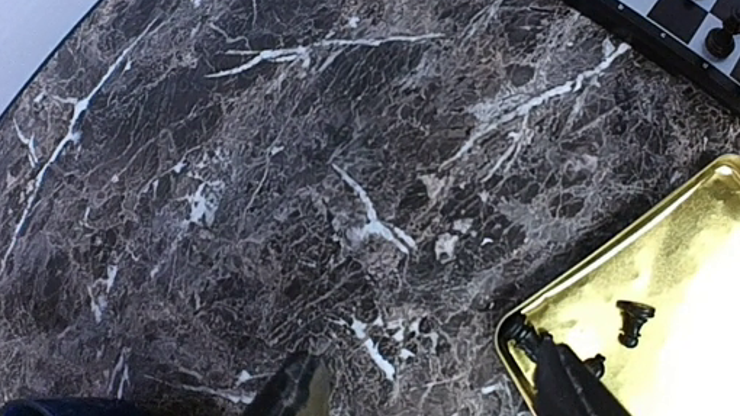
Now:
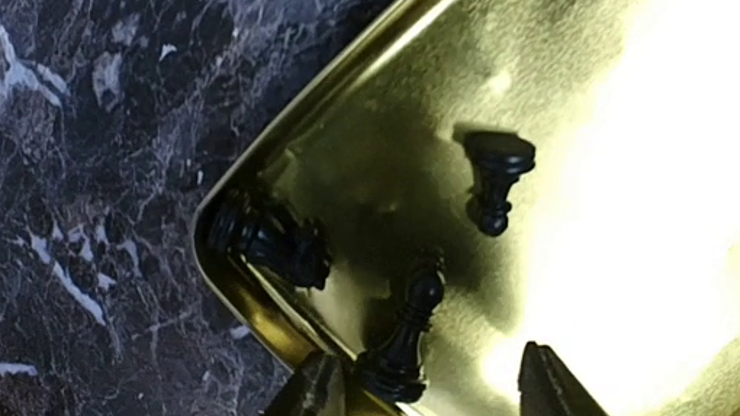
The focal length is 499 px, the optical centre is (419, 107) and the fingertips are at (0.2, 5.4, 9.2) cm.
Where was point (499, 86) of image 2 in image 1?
[641, 282]
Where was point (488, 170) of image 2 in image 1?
[633, 317]
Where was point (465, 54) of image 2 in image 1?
[628, 266]
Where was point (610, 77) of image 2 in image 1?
[691, 283]
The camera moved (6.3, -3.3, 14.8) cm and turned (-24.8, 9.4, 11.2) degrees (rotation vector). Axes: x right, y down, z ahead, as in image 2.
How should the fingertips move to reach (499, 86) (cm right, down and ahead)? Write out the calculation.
Match in image 1: (641, 282)
Lens distortion: too large to triangulate
Estimated depth ≈ 11.9 cm
Right of the camera = (x − centre x) × depth / focal length = (499 − 419) × 11.9 / 499 = 1.9 cm
Down from the camera = (y − centre y) × depth / focal length = (86 − 107) × 11.9 / 499 = -0.5 cm
Offset = (right, down, depth) − fingertips = (1.9, -0.5, 11.9) − (0.2, 5.4, 9.2) = (1.7, -5.9, 2.7) cm
Between the fingers? no
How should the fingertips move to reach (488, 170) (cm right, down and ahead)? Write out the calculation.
Match in image 1: (633, 317)
Lens distortion: too large to triangulate
Estimated depth ≈ 11.4 cm
Right of the camera = (x − centre x) × depth / focal length = (488 − 419) × 11.4 / 499 = 1.6 cm
Down from the camera = (y − centre y) × depth / focal length = (170 − 107) × 11.4 / 499 = 1.4 cm
Offset = (right, down, depth) − fingertips = (1.6, 1.4, 11.4) − (0.2, 5.4, 9.2) = (1.4, -4.0, 2.2) cm
Between the fingers? no
